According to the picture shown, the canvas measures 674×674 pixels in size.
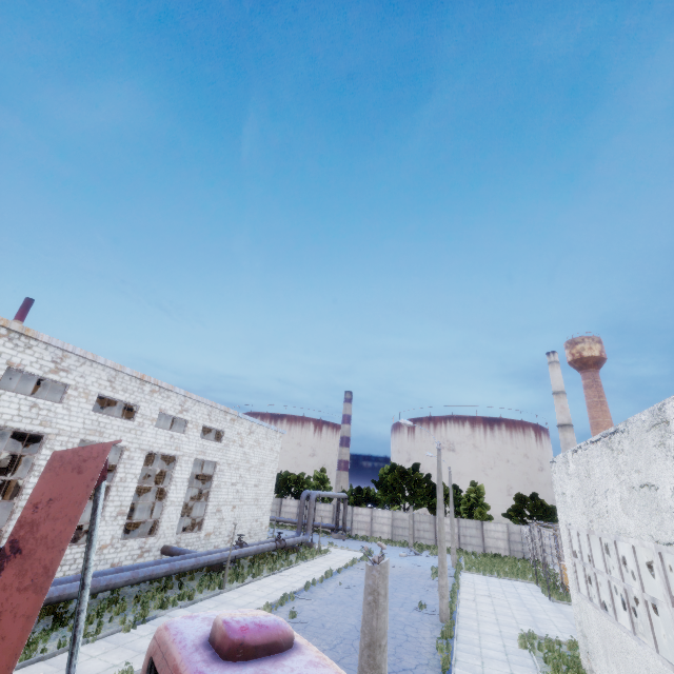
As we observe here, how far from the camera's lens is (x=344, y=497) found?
44562mm

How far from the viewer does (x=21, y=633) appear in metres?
2.24

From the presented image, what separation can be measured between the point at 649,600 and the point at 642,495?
104 inches

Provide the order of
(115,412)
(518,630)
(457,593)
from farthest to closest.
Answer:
(115,412)
(457,593)
(518,630)

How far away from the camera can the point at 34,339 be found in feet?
53.9

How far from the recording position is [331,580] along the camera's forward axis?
75.9 ft

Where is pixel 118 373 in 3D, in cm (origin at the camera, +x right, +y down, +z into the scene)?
(-1324, 220, 2042)

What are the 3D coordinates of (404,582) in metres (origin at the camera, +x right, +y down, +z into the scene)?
(4.94, 17.90, 24.53)

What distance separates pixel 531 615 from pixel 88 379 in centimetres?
2892

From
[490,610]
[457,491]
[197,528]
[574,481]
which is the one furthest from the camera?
[457,491]

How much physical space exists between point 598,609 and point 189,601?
57.5 feet

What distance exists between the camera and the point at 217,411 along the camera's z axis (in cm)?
2856

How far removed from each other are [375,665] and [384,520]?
156 feet

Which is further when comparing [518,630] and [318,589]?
[318,589]

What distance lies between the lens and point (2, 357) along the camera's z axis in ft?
50.0

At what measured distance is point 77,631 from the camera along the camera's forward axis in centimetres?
342

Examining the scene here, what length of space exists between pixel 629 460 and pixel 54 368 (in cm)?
2361

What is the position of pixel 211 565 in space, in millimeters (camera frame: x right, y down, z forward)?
(-7749, 14039, 20750)

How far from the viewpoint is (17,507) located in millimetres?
15484

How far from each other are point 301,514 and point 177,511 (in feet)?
47.9

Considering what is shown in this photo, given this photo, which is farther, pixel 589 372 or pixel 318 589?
pixel 589 372

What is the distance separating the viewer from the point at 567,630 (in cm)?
1795

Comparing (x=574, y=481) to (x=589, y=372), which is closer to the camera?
(x=574, y=481)
